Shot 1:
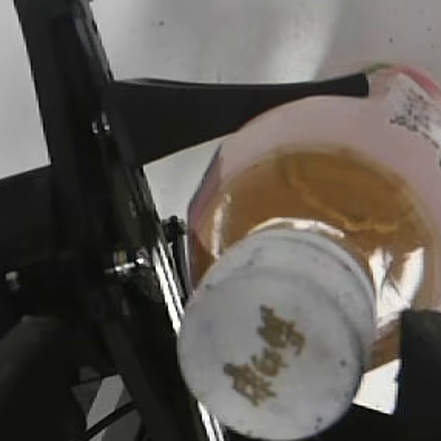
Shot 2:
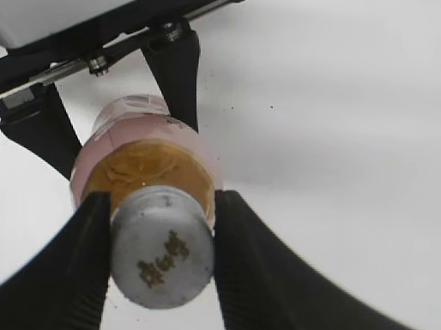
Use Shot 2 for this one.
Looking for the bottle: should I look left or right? Left.
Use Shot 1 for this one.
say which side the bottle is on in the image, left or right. Right.
